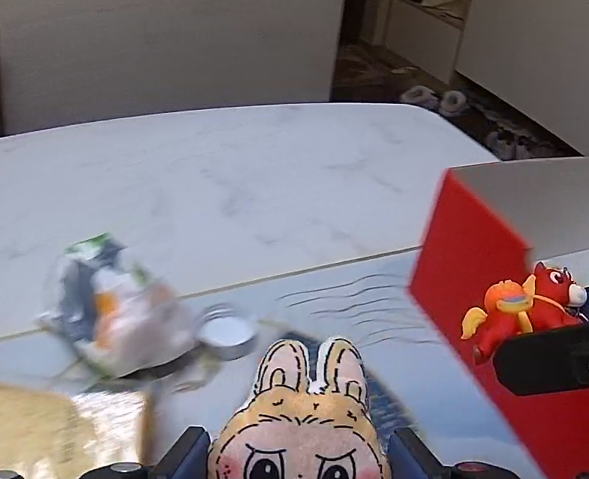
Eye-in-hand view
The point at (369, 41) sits 319 centimeters from the camera.
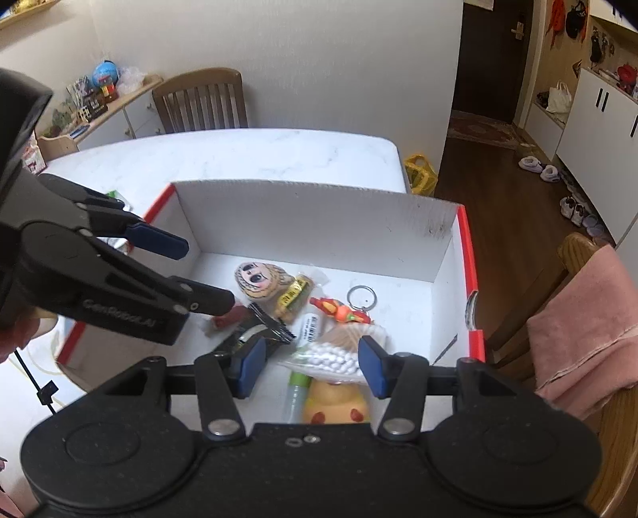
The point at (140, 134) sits 100 centimeters from the camera.
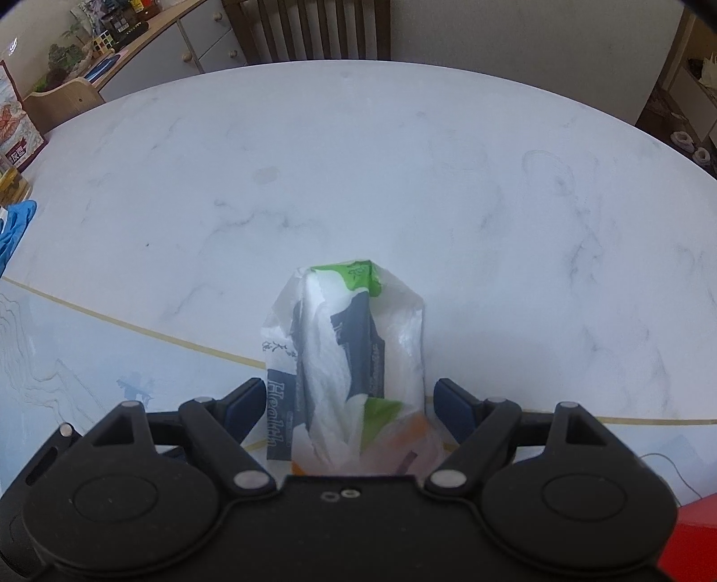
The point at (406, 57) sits 77 centimeters from the camera.
